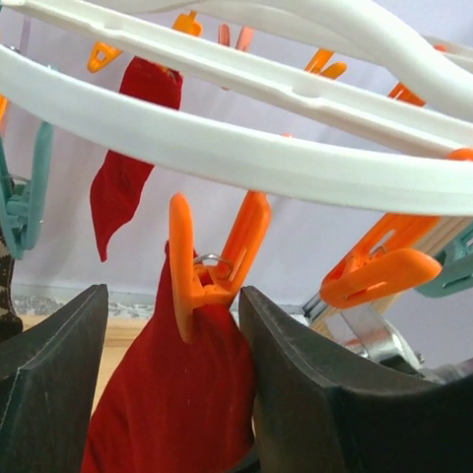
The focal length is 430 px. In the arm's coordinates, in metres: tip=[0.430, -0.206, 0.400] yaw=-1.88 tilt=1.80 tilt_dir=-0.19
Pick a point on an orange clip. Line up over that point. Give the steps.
Orange clip: at (205, 285)
Spot straight below the gripper: (174, 294)
Offset right in the image ≈ 0.004 m
Offset up in the image ≈ -0.007 m, ignoring height (the point only appears above the landing spot because of the viewpoint)
Image right, in the arm's axes = (cos(yaw), sin(yaw)) = (cos(-1.88), sin(-1.88)) = (-0.304, -0.953)
Image up, in the arm's axes = (-sin(yaw), cos(yaw)) = (0.953, -0.304)
Move = offset right * image right + offset up * image up = 0.004 * (-0.304, -0.953) + (-0.007) * (0.953, -0.304) = (-0.008, -0.002) m
Target = tip + move = (0.430, -0.206) + (-0.008, -0.002) = (0.422, -0.208) m
Length of the move = sqrt((-0.008)^2 + (-0.002)^2) = 0.008 m
Already lined up (within 0.02 m)? 0.008 < 0.02, so yes
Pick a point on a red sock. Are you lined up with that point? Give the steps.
Red sock: at (170, 418)
Spot straight below the gripper: (174, 294)
Offset right in the image ≈ 0.014 m
Offset up in the image ≈ -0.027 m
Image right, in the arm's axes = (cos(yaw), sin(yaw)) = (cos(-1.88), sin(-1.88)) = (-0.304, -0.953)
Image up, in the arm's axes = (-sin(yaw), cos(yaw)) = (0.953, -0.304)
Move = offset right * image right + offset up * image up = 0.014 * (-0.304, -0.953) + (-0.027) * (0.953, -0.304) = (-0.030, -0.005) m
Target = tip + move = (0.430, -0.206) + (-0.030, -0.005) = (0.400, -0.211) m
Length of the move = sqrt((-0.030)^2 + (-0.005)^2) = 0.030 m
Lined up (within 0.02 m)? 0.030 >= 0.02, so no
